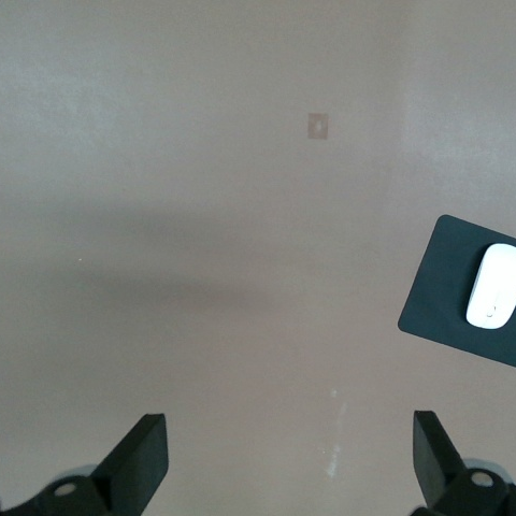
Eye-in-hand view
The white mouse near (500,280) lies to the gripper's right.
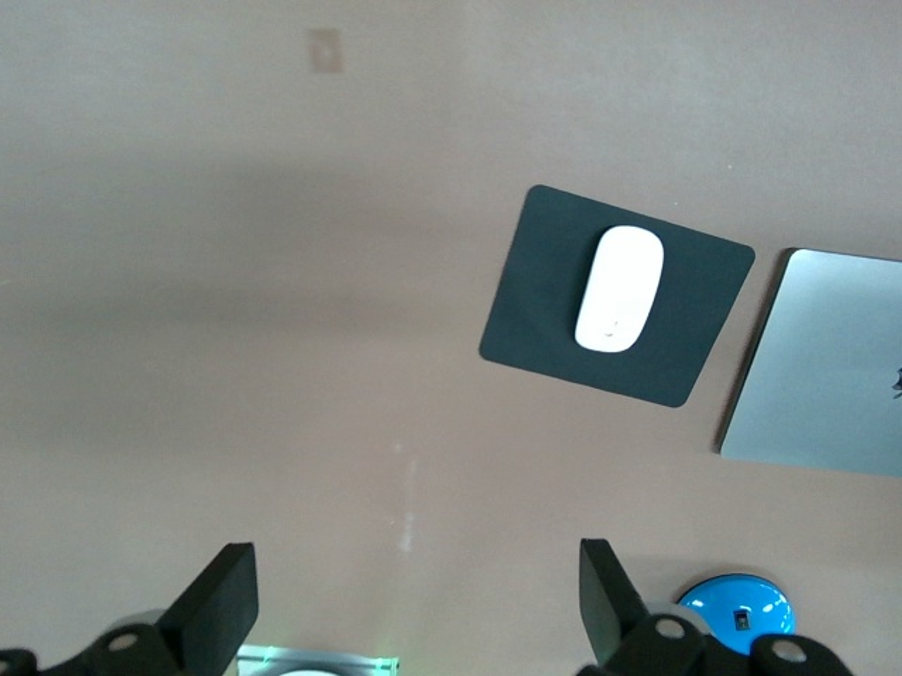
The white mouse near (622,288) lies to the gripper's right.
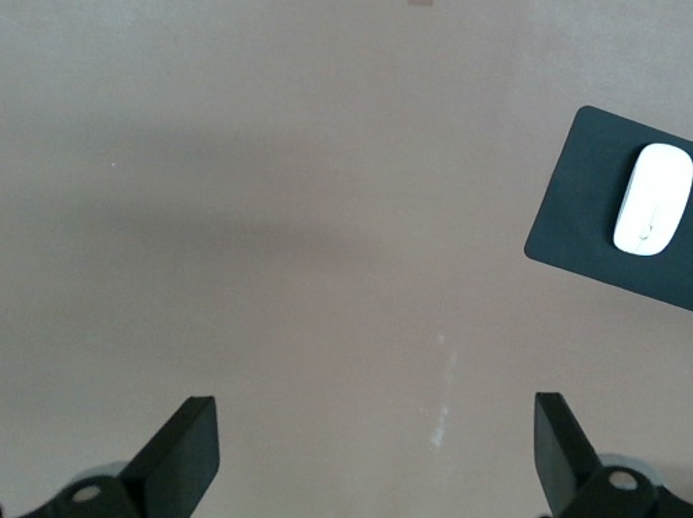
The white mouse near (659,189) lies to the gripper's right.
